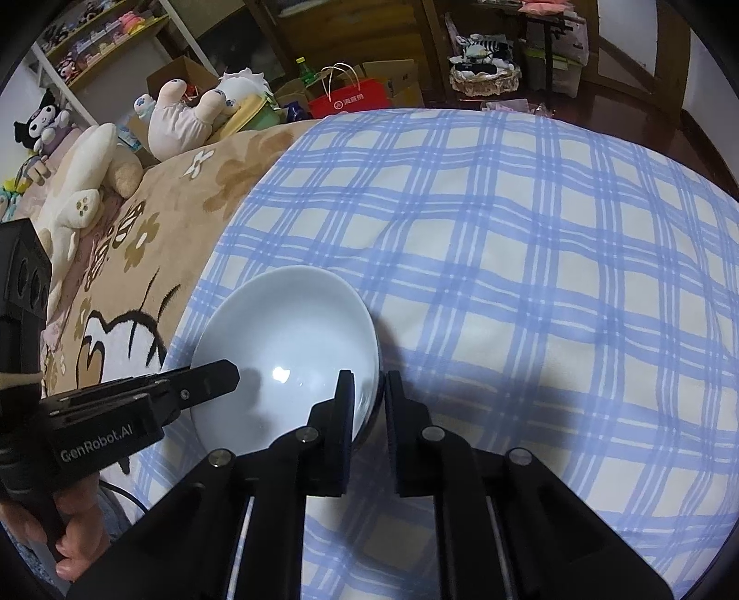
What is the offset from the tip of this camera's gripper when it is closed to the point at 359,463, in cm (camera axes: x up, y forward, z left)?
(-4.6, 0.4, 0.6)

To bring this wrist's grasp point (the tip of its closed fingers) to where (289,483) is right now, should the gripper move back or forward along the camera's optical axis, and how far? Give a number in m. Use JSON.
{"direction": "back", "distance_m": 0.072}

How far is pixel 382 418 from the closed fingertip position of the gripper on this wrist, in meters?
0.025

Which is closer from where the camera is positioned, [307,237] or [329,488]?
[329,488]

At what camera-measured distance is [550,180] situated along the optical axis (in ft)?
0.528

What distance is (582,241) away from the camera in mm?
140

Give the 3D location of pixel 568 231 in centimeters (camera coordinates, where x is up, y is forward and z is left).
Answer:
(4.8, 14.6, -12.8)

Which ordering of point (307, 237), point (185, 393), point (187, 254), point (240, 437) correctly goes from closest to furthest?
1. point (185, 393)
2. point (240, 437)
3. point (307, 237)
4. point (187, 254)

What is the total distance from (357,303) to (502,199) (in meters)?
0.128

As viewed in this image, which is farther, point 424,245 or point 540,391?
point 424,245

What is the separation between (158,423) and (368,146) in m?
0.269

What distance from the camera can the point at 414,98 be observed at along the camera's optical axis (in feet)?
2.692

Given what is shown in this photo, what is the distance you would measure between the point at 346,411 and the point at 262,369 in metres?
0.095

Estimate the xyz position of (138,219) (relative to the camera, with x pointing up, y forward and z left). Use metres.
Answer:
(0.177, 0.418, 0.466)

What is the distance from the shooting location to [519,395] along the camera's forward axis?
0.122m

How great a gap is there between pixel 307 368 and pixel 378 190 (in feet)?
0.467

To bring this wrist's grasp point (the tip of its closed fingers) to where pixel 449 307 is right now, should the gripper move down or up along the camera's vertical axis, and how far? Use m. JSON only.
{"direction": "up", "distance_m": 0.036}

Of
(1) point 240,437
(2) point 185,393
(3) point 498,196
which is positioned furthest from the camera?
(3) point 498,196

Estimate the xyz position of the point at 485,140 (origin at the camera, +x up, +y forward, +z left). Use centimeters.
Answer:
(13.7, 19.3, -9.7)

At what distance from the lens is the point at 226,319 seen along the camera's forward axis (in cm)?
15.3

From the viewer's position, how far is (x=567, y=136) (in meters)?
0.166

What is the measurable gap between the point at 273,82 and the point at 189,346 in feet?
4.987

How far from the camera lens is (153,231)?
1.161 ft

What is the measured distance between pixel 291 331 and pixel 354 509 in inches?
4.27

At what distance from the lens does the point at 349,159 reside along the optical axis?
240mm

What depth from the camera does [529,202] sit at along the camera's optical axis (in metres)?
0.161

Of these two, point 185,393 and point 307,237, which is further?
point 307,237
